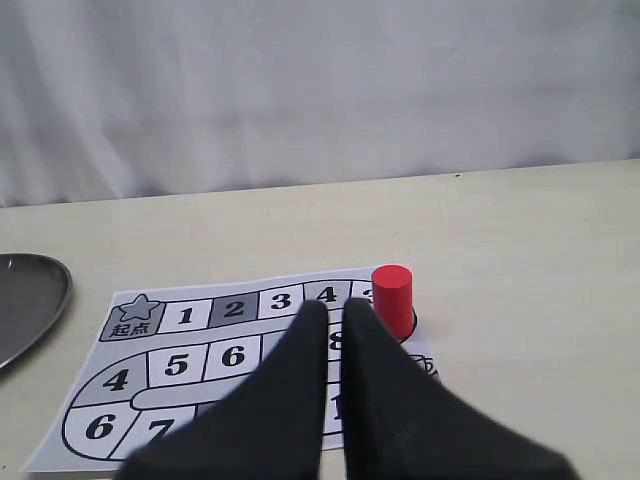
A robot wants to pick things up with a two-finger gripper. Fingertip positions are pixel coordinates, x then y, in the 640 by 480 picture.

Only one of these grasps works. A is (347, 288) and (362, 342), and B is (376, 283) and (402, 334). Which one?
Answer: B

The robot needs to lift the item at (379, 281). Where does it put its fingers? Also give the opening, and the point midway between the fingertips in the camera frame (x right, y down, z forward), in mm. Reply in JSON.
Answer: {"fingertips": [[359, 306], [425, 306]], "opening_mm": 55, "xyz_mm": [62, 73, 418]}

